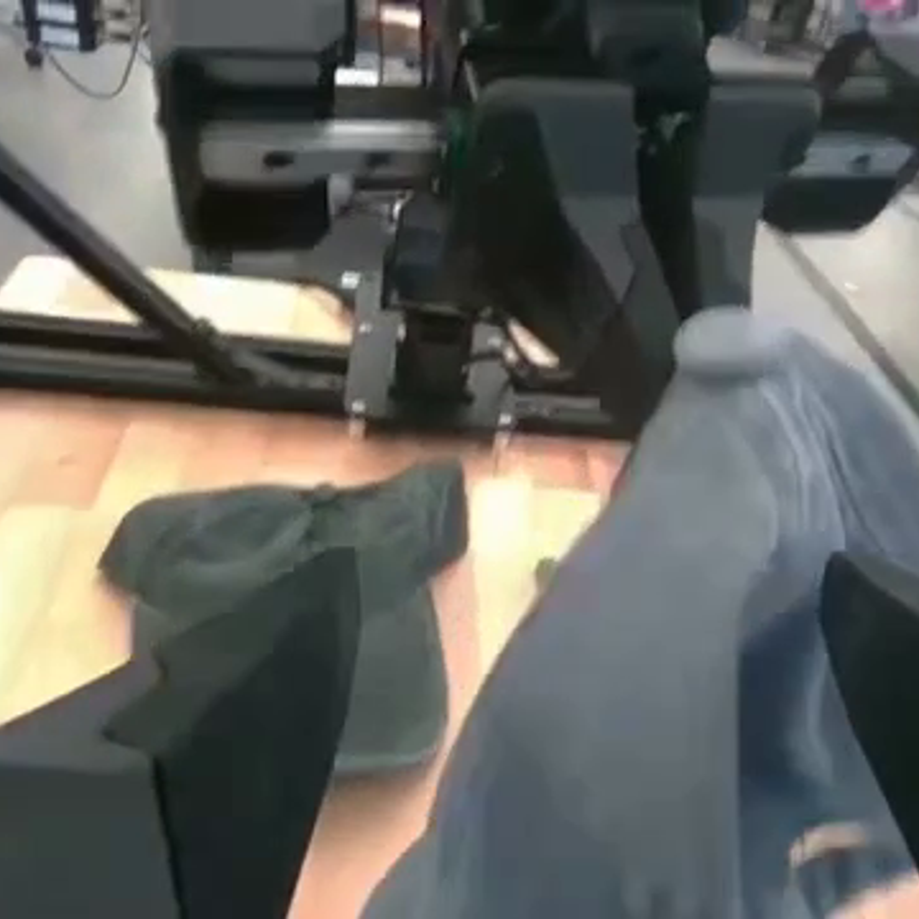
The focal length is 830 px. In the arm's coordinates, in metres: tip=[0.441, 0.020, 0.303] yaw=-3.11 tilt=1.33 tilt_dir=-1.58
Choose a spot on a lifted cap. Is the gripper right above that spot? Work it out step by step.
Lifted cap: at (723, 588)
Going straight down, the gripper lands at: (599, 601)
Offset right in the picture: about 0.014 m
Offset up in the picture: about -0.001 m
Picture right, in the arm's axes = (cos(yaw), sin(yaw)) = (cos(-3.11), sin(-3.11)) = (-1.000, -0.032)
Picture up, in the arm's axes = (-sin(yaw), cos(yaw)) = (0.032, -1.000)
Move = offset right * picture right + offset up * picture up = 0.014 * (-1.000, -0.032) + (-0.001) * (0.032, -1.000) = (-0.014, 0.001) m
Goal = tip + move = (0.441, 0.020) + (-0.014, 0.001) = (0.427, 0.021) m
Length of the move = sqrt((-0.014)^2 + 0.001^2) = 0.014 m
Lined up (within 0.02 m)? 0.014 < 0.02, so yes
